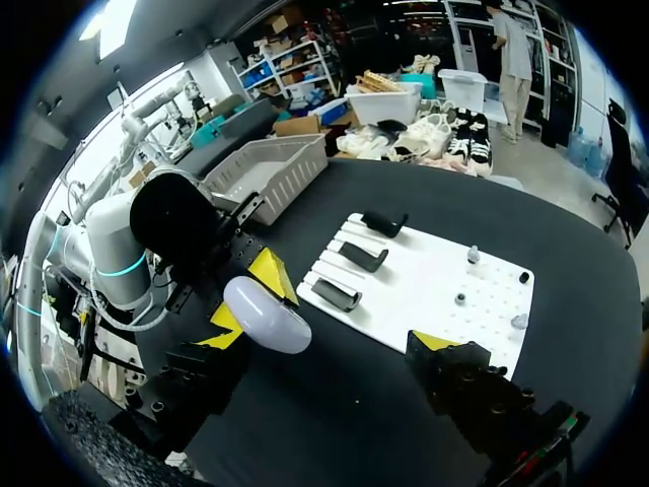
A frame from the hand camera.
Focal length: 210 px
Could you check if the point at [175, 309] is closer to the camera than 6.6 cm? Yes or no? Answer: No
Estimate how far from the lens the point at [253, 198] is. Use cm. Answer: 18.1
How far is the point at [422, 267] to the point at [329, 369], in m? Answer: 0.169
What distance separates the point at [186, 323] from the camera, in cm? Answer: 34.1
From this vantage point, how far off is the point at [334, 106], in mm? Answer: 1828
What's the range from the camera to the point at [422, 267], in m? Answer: 0.252
